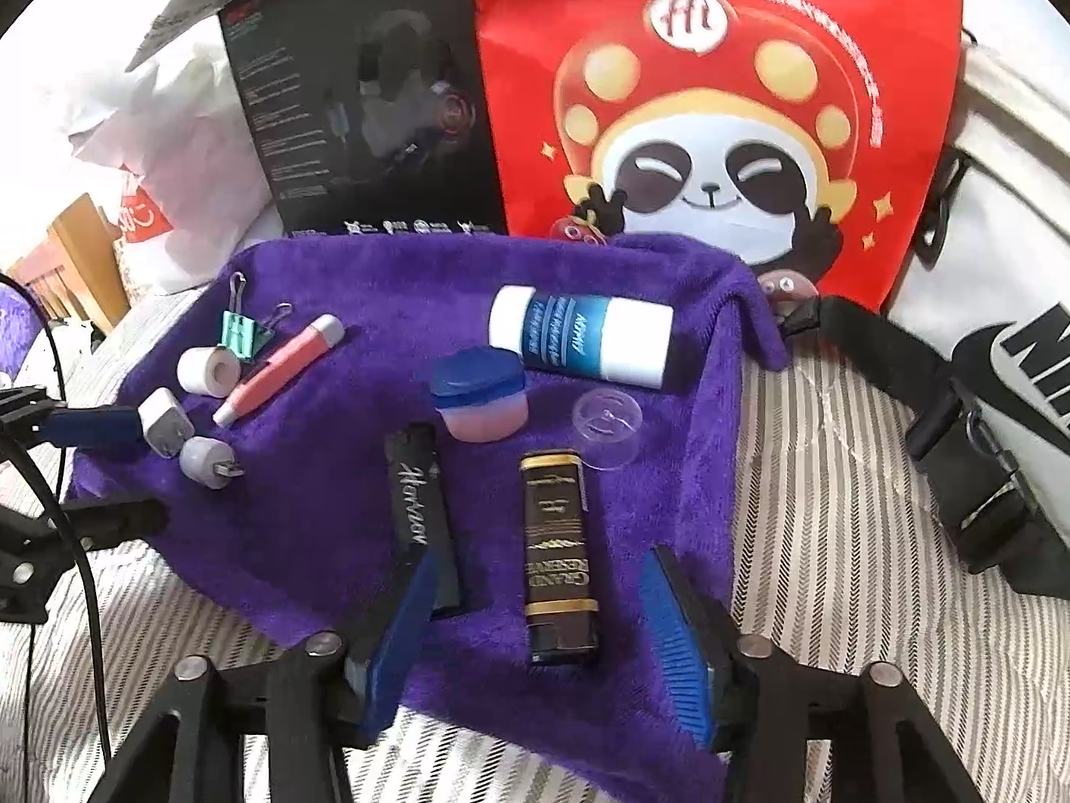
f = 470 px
Query: left or right: which way must the red panda bag at x=720, y=96 shift to be centred horizontally in the frame?
1) right
2) left
Result: 2
Query: Horizontal direction for moving the blue-white tube at x=583, y=334 to the purple towel at x=349, y=496? (left/right)
1) left
2) right
Result: 1
Query: In the wrist camera image, does the blue-white tube at x=583, y=334 need to be moved right or left to be at the black Horizon stick at x=421, y=512?
1) left
2) right
Result: 1
Query: If the robot picked up the purple towel at x=349, y=496, would it need to carry it left or right to reach the black-gold lighter at x=560, y=553?
1) left
2) right
Result: 2
Query: From the camera's view, to reach the blue-capped pink jar at x=480, y=402, which way must the red panda bag at x=720, y=96 travel horizontally?
1) right
2) left
Result: 2
